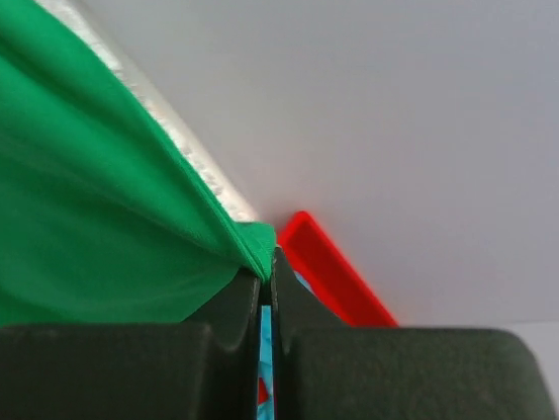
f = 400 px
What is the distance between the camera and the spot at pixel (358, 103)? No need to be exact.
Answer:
approx. 48 cm
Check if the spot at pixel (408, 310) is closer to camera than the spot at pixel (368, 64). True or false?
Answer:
false
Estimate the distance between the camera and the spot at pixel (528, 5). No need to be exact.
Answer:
approx. 35 cm
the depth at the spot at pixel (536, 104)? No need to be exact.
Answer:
approx. 39 cm
